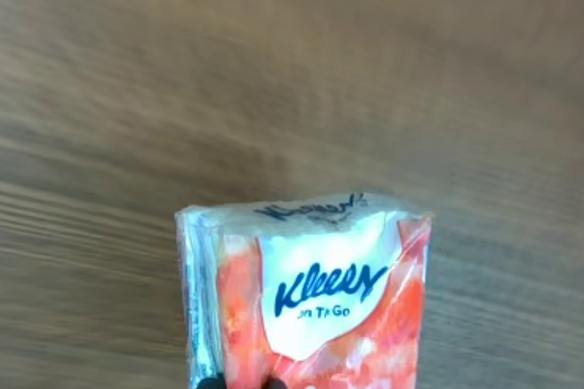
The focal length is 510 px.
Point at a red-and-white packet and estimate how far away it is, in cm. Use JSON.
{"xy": [303, 270], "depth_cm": 8.9}
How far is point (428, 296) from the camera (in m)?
0.163
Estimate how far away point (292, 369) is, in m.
0.091
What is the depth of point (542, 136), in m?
0.168
